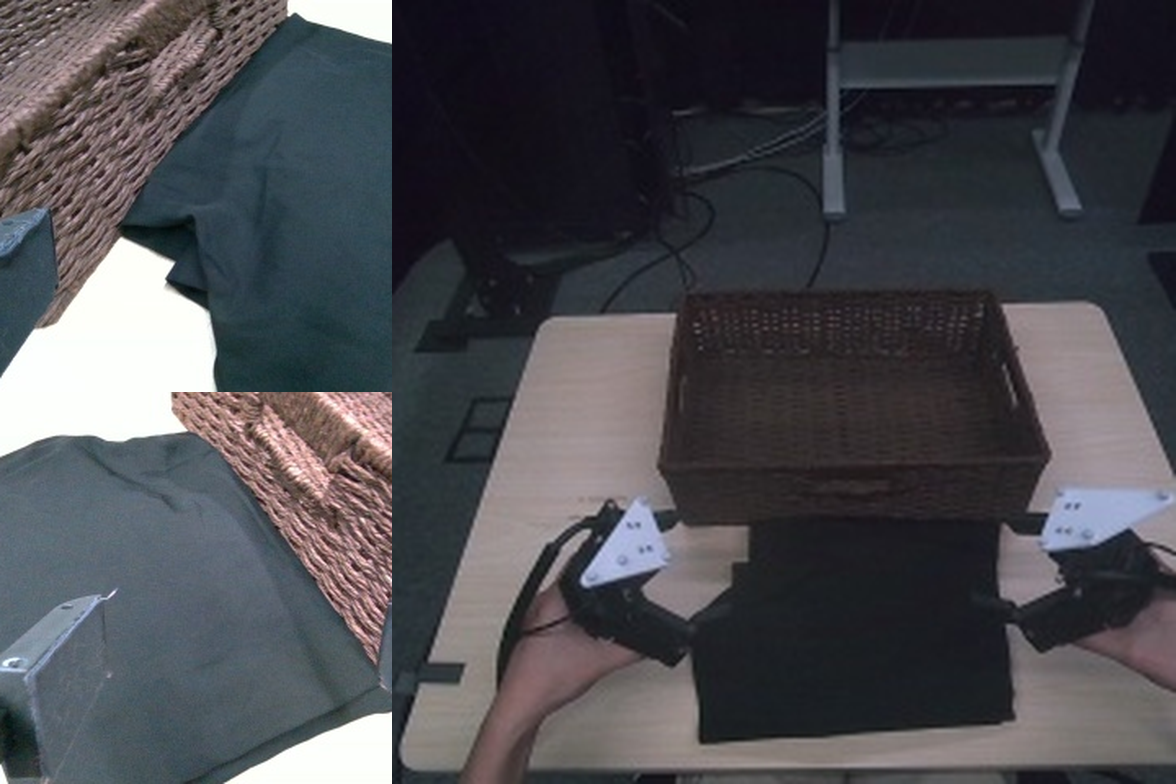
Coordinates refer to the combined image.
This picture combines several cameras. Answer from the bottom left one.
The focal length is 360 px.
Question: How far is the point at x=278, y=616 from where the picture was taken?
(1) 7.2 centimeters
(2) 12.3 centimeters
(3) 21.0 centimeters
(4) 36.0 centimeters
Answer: 3

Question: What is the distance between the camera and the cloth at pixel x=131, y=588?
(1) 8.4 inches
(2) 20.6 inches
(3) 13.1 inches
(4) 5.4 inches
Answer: 1

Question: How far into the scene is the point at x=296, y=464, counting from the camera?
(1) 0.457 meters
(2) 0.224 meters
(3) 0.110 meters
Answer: 2

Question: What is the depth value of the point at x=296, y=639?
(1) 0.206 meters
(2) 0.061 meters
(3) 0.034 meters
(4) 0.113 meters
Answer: 1

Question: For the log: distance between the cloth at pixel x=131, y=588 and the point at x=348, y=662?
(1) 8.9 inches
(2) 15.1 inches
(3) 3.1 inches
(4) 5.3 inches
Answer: 4

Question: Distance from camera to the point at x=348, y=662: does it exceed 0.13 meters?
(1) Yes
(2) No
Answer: 1

